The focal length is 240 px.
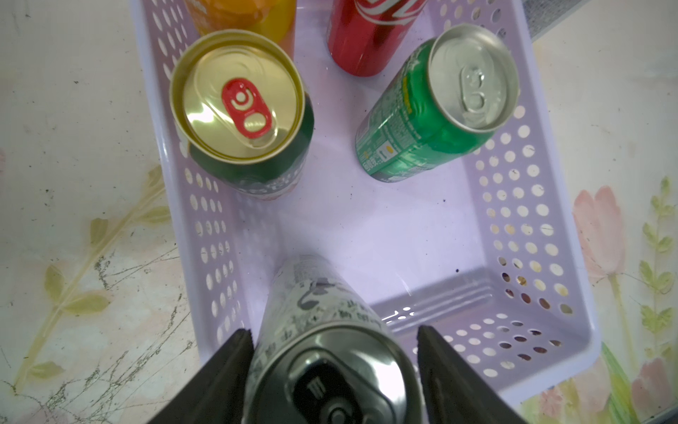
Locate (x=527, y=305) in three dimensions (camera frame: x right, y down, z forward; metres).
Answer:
(0.172, 0.083, 0.212)

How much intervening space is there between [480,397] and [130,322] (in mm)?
239

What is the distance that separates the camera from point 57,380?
6.97 inches

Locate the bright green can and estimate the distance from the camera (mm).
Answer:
(439, 117), 122 mm

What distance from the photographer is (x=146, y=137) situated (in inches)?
7.82

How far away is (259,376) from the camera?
0.226 ft

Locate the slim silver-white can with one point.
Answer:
(311, 290)

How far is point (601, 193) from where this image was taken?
0.939 feet

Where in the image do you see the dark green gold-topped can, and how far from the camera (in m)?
[238, 99], 0.101 m

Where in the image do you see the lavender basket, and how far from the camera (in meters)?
(513, 220), 0.210 meters

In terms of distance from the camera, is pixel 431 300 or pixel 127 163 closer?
pixel 127 163

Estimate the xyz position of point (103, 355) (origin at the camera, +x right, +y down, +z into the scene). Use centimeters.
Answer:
(-17.8, 10.8, 18.3)

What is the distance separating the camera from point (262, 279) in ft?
0.678

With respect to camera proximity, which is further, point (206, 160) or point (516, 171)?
point (516, 171)

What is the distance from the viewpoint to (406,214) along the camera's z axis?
0.235 meters

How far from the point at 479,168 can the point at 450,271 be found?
0.329 ft

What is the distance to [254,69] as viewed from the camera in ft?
0.342

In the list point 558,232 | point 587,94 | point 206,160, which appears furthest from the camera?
point 587,94

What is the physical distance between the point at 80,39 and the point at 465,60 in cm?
29.1

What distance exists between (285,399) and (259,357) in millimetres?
14

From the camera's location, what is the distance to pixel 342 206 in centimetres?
22.4
